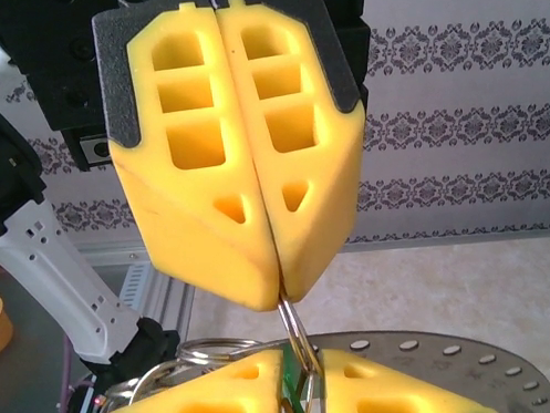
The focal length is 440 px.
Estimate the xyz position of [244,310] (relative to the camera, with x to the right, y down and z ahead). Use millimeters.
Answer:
(-50, 169, 710)

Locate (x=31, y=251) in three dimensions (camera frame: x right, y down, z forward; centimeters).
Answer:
(-22.7, 4.3, 41.9)

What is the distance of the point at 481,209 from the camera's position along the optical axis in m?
0.81

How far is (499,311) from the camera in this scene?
65.5cm

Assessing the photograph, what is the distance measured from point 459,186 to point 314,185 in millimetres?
775

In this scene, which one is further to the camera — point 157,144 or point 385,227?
point 385,227

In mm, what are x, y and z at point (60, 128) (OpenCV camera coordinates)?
(-65, -23, 135)

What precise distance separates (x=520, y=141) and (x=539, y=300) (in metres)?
0.27

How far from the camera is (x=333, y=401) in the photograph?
0.07 meters

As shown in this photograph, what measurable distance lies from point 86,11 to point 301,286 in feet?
0.29

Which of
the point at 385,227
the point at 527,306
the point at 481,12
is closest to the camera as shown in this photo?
the point at 481,12

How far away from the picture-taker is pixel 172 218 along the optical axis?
81mm

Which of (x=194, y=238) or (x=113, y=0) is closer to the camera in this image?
(x=194, y=238)

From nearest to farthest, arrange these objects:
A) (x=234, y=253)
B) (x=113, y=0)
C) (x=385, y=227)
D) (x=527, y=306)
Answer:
(x=234, y=253) → (x=113, y=0) → (x=527, y=306) → (x=385, y=227)

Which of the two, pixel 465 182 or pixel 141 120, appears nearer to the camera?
pixel 141 120

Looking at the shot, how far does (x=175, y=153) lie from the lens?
8.7 cm

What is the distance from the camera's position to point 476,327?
25.17 inches

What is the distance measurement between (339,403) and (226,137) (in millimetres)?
51

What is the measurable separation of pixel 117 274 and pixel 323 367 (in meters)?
0.78

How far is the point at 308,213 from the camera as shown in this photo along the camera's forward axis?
7.7 cm

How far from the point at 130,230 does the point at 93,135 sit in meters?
0.73

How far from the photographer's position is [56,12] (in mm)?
112

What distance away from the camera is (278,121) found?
0.09m
